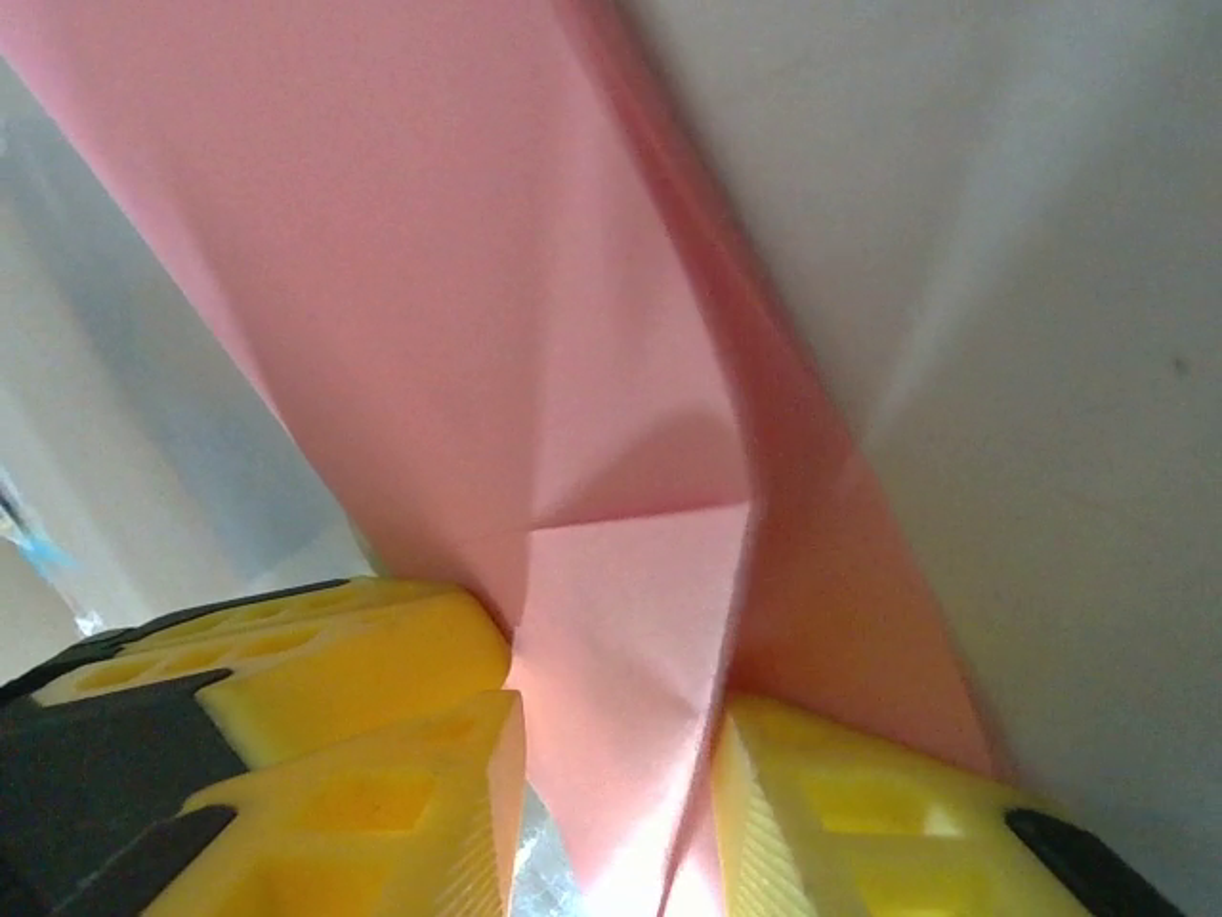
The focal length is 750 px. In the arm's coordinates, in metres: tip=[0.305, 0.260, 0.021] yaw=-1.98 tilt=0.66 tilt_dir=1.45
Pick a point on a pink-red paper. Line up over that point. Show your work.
Pink-red paper: pixel (440, 218)
Where the gripper would land: (654, 684)
Error right in the picture ≈ -0.029 m
Error up in the picture ≈ 0.056 m
Picture right, in the arm's axes = (cos(yaw), sin(yaw)) = (cos(-1.98), sin(-1.98)) = (-0.398, -0.917)
Picture up, in the arm's axes = (-sin(yaw), cos(yaw)) = (0.917, -0.398)
Move = error right × picture right + error up × picture up = -0.029 × (-0.398, -0.917) + 0.056 × (0.917, -0.398) = (0.063, 0.004) m
Target = tip + move = (0.305, 0.260) + (0.063, 0.004) = (0.368, 0.264) m
Length of the move = √(0.063² + 0.004²) = 0.063 m
Lined up before the move (within 0.02 m)? 0.063 ≥ 0.02, so no
